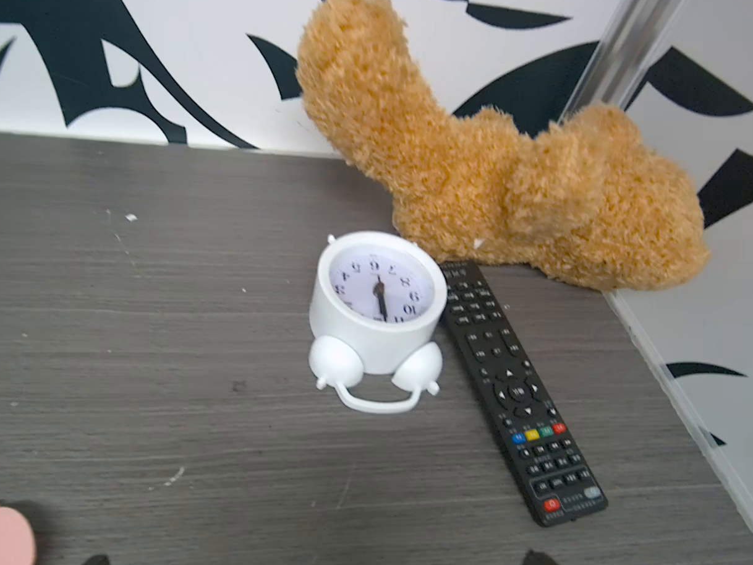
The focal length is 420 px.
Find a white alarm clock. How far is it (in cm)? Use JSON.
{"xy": [377, 304], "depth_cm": 28.2}
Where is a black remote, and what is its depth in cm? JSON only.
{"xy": [546, 461], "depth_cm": 24.1}
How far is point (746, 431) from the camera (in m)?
0.312
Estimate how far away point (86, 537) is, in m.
0.202
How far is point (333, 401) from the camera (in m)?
0.265
